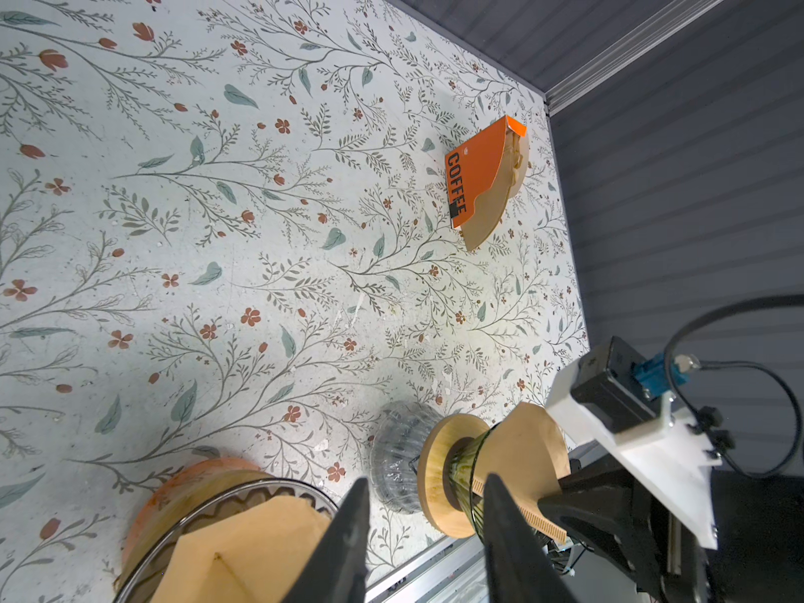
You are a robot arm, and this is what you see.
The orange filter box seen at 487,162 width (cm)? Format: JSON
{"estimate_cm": 11.9}
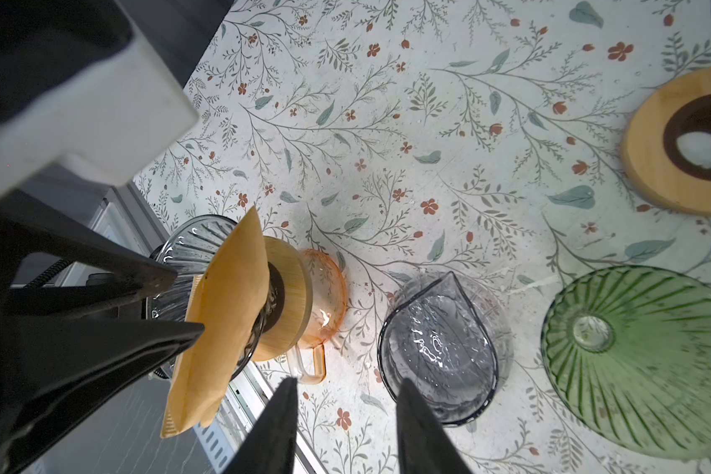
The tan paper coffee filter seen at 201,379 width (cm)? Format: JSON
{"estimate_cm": 3.5}
